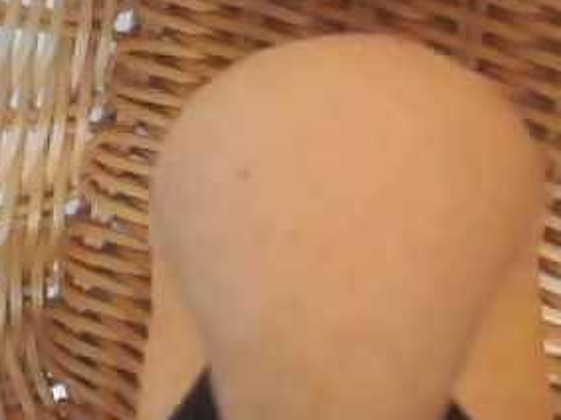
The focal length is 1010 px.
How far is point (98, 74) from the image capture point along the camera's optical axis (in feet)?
0.711

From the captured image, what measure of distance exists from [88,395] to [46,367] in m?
0.012

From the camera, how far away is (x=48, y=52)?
210mm

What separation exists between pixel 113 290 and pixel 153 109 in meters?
0.039

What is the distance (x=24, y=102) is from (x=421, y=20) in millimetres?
83

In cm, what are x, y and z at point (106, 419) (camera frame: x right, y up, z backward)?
(-3.7, -4.4, -22.1)

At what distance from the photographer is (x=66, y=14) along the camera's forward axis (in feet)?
0.689

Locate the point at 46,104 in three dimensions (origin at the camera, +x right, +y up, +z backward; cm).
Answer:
(-4.9, 2.2, -21.3)

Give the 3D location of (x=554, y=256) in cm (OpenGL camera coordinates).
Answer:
(4.9, -0.8, -18.1)

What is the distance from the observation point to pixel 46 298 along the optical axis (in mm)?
227

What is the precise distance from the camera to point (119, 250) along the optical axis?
0.219 m

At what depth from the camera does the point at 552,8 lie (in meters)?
0.180

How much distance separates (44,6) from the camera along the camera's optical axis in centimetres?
20.7

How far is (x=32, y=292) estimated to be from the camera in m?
0.226

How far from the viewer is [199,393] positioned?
0.099m
